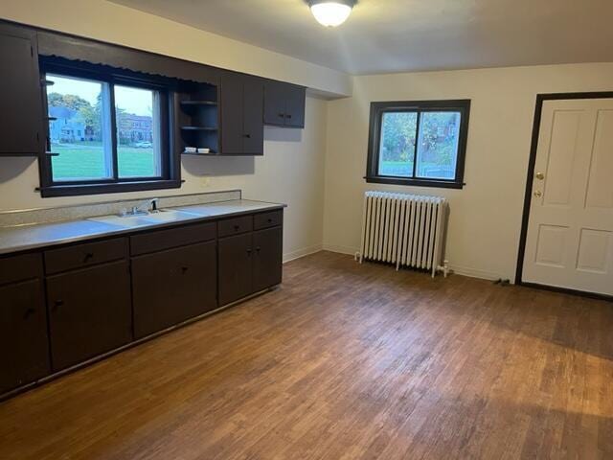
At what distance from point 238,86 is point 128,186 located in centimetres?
133

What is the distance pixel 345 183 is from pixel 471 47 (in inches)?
95.8

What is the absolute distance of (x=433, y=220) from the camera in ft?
16.2

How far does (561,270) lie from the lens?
4.56 m

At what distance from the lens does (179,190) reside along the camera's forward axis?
3.93 metres

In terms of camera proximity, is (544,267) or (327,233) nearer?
(544,267)

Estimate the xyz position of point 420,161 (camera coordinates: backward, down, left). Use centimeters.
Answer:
(-523, -82, -137)

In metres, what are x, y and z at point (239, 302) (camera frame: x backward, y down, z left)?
(-3.92, 0.65, 0.60)

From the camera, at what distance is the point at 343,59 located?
449 centimetres

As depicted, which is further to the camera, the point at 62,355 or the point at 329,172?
the point at 329,172

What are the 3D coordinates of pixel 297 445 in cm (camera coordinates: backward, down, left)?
(-213, 105, 4)

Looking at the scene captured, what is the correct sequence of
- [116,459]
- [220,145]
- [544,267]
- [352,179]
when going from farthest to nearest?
[352,179] > [544,267] > [220,145] > [116,459]

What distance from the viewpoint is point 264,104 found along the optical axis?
4.27 metres

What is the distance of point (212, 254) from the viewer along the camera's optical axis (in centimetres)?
352

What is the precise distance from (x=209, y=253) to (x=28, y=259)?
4.42 ft

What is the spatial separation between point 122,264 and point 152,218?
1.63 feet

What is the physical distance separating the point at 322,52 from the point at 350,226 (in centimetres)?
240

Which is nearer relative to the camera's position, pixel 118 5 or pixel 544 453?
pixel 544 453

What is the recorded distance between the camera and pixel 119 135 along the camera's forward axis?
3502 millimetres

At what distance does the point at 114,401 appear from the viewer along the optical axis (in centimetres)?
243

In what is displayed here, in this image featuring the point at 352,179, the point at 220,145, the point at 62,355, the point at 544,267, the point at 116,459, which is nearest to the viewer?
the point at 116,459

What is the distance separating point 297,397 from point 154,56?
8.62 feet

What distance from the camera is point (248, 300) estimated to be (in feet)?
13.2
